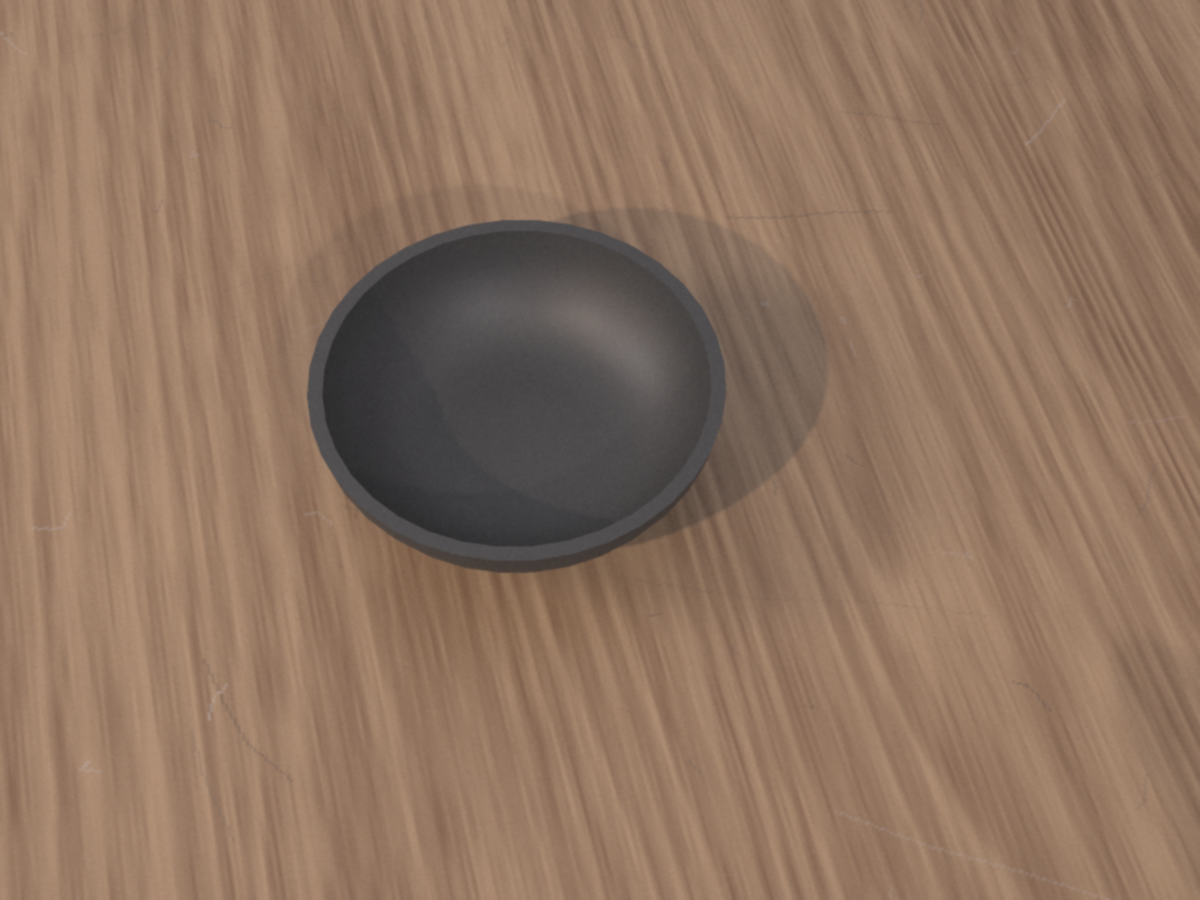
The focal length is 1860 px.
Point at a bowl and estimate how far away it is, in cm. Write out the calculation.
Position in the image: (516, 394)
Edge pixels: (307, 396), (725, 396)
Span in pixels = 725 − 307 = 418 px
Real span ≈ 8.2 cm
Depth = focal length × real span / span in pixels = 1860 × 8.2 / 418 = 36.5 cm
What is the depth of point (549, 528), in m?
0.372
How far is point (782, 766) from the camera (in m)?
0.349
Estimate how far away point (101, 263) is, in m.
0.415
